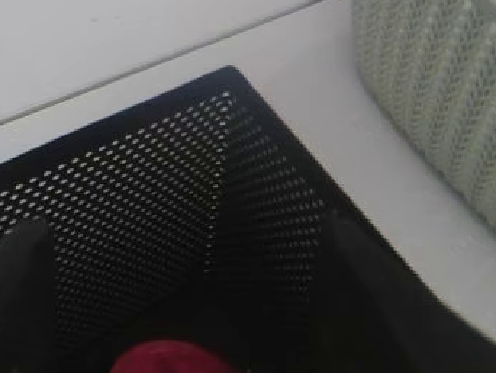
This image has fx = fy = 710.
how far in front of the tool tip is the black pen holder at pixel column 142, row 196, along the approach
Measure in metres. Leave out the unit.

0.052

